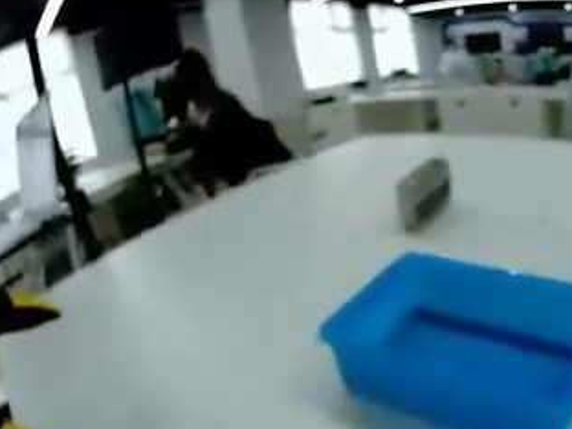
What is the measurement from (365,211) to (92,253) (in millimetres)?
660

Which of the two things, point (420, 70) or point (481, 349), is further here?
point (420, 70)

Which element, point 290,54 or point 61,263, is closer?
point 61,263

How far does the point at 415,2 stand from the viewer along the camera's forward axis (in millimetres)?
5142

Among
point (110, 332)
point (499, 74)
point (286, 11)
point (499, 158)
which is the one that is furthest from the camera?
point (499, 74)

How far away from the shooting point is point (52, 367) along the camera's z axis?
1.265 feet

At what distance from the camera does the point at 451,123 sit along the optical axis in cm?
248.7

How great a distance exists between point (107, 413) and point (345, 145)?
98.6 centimetres

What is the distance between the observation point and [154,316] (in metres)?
0.438

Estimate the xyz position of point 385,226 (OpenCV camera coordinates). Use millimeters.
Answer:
(134, 15, 517)

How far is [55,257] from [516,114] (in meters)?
2.750

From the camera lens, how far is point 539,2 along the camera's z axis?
3.923 meters

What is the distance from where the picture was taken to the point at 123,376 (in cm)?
33.8

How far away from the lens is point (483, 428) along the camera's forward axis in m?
0.177

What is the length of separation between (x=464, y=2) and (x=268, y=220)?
568.7cm

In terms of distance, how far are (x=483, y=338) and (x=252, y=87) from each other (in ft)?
12.747

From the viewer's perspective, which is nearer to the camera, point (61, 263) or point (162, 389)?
point (162, 389)

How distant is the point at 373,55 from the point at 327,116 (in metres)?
2.682

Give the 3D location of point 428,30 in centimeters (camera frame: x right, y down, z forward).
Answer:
(201.8, -289.9, 524.0)

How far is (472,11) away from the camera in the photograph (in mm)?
4754

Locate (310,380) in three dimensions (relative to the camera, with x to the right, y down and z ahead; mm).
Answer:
(16, 125, 278)

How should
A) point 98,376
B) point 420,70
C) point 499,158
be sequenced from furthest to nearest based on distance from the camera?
point 420,70 → point 499,158 → point 98,376

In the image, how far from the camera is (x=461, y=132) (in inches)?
96.45
